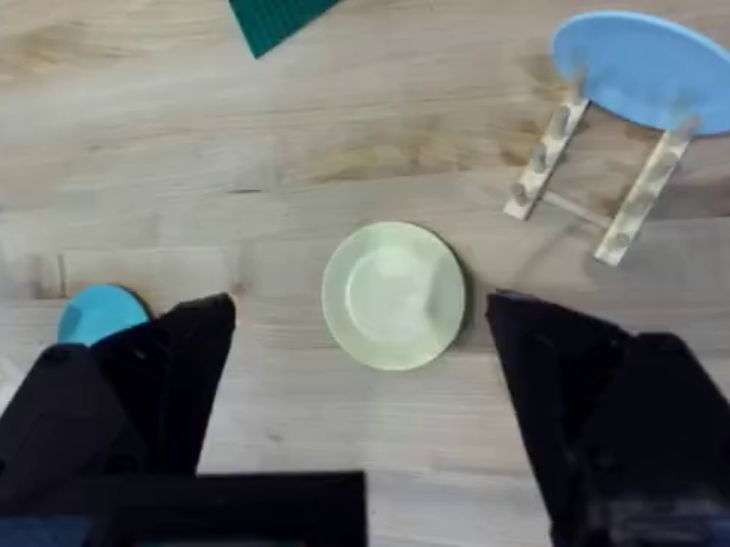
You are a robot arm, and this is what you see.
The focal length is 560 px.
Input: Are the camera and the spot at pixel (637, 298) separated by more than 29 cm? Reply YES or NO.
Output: YES.
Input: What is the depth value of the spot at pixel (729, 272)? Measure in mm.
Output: I'd estimate 363 mm.
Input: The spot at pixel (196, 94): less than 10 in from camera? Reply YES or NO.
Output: NO.
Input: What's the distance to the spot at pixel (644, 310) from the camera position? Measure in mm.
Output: 379 mm from the camera.
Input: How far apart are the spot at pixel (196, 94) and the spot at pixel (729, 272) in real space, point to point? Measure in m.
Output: Best guess: 0.438 m.
